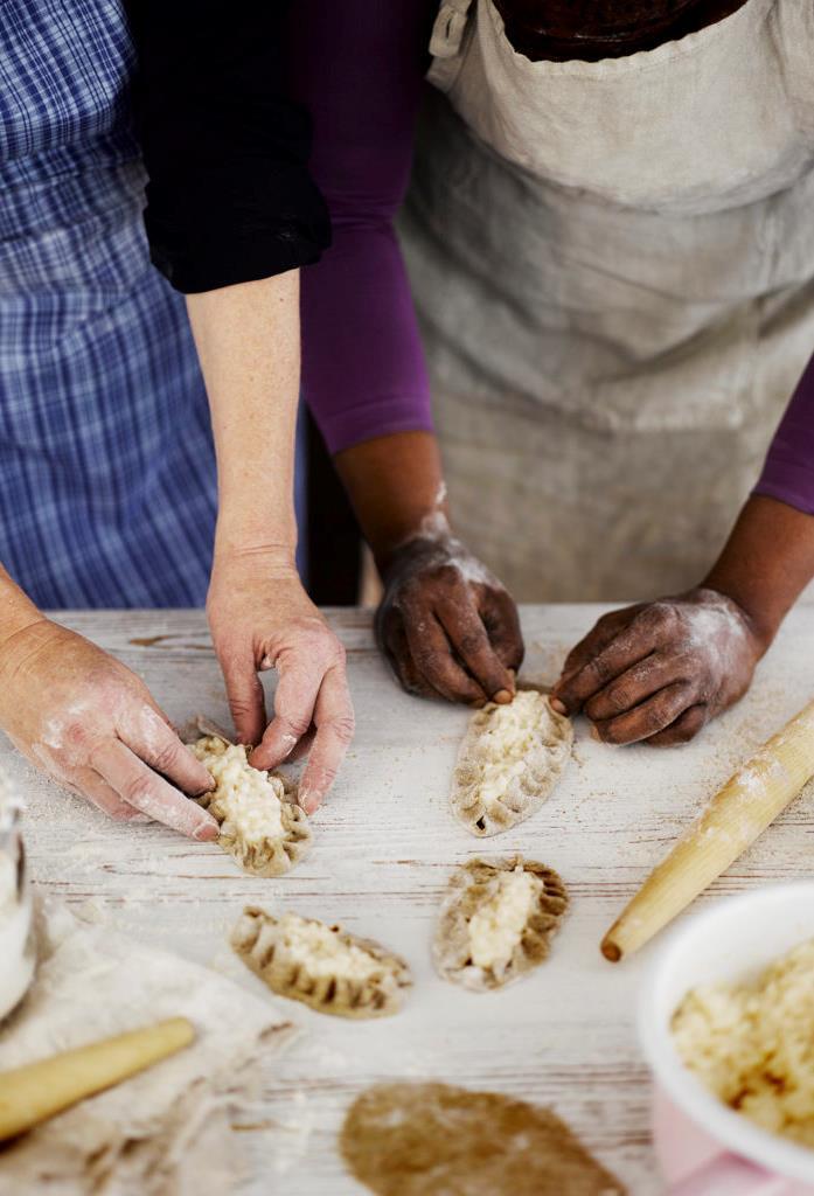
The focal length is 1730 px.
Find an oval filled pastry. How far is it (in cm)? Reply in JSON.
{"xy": [320, 965], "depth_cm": 100.0}
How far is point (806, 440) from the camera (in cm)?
127.6
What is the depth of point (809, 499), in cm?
128.1
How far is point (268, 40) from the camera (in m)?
1.229
